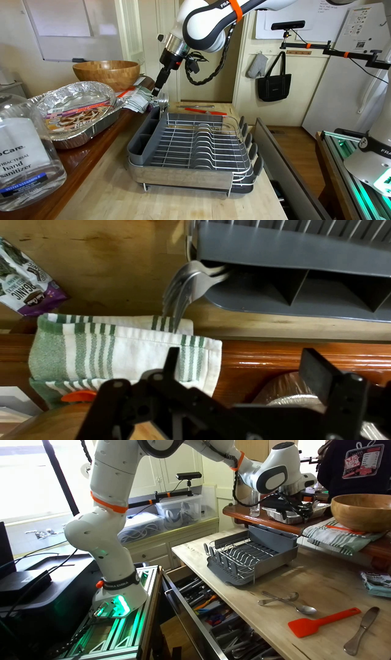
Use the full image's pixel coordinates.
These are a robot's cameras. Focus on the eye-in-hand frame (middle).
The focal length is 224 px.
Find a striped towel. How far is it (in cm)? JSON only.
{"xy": [137, 351], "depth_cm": 28.4}
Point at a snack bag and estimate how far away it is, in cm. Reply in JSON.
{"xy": [27, 281], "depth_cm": 34.1}
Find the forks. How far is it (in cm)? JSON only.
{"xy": [194, 279], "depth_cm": 18.7}
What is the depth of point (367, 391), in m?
0.105
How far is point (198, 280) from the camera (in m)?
0.191
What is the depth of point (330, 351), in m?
0.310
